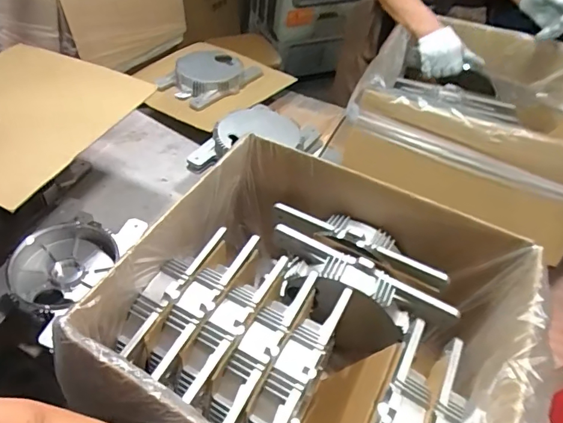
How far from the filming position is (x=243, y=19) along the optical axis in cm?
255.4

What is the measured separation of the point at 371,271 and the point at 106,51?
0.894 metres

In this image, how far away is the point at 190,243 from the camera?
64.0 centimetres

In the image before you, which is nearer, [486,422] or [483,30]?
[486,422]

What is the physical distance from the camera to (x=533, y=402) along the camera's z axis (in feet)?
1.504

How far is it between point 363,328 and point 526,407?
0.964 feet

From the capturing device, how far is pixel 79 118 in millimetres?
735

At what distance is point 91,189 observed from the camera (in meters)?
0.983

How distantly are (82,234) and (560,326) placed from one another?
0.876m

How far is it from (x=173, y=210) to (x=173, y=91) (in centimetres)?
70.4

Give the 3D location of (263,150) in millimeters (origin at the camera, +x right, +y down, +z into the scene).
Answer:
(-33, -94, 696)

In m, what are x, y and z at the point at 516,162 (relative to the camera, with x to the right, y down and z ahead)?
(0.385, -0.081, 0.821)

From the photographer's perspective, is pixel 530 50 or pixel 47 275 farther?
pixel 530 50

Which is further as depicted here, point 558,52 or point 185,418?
point 558,52

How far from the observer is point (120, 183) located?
39.02 inches

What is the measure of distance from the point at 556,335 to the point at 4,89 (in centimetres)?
108.7

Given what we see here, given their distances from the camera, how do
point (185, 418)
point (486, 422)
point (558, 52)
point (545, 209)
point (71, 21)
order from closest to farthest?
point (185, 418) < point (486, 422) < point (545, 209) < point (71, 21) < point (558, 52)

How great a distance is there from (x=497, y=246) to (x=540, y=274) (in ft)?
0.250

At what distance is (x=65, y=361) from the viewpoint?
0.433 m

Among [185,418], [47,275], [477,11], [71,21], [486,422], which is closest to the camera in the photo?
[185,418]

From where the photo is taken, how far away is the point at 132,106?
791 mm

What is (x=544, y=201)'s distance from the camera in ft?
2.715

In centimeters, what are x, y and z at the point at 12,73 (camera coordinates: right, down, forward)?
(-52.2, -26.8, 79.8)
